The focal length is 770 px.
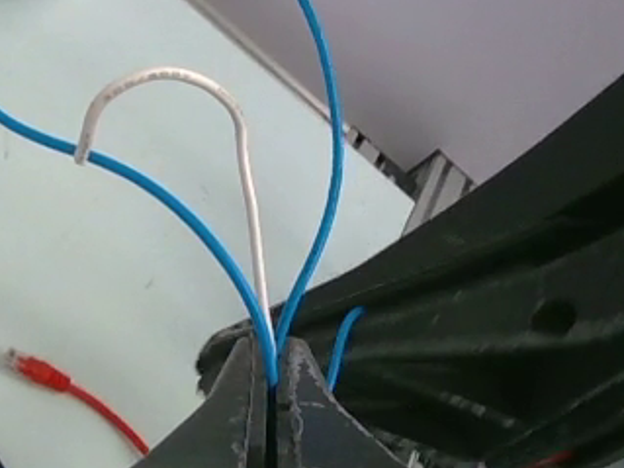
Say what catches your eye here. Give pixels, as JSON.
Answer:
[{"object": "white cable", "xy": [167, 73]}]

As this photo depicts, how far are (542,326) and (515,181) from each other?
34 millimetres

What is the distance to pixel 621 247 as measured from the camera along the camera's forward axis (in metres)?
0.158

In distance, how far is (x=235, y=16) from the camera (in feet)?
2.639

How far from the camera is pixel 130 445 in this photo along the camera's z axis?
1.592ft

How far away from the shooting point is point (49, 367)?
1.548 ft

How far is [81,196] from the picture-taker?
55.1 cm

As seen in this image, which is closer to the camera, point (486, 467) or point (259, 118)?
point (486, 467)

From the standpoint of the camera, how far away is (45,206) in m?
0.531

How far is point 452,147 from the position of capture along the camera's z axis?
2.669 feet

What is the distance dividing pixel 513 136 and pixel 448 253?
63.8 centimetres

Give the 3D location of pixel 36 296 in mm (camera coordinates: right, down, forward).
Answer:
(-182, 42, 496)

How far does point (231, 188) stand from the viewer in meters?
0.636

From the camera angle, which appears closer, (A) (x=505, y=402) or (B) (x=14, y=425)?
(A) (x=505, y=402)

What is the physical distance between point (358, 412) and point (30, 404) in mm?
334

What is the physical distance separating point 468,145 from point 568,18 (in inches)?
6.60

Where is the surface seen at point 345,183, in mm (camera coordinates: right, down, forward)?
(30, -47, 720)

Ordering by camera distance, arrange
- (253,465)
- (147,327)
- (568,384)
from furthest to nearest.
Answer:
(147,327)
(568,384)
(253,465)
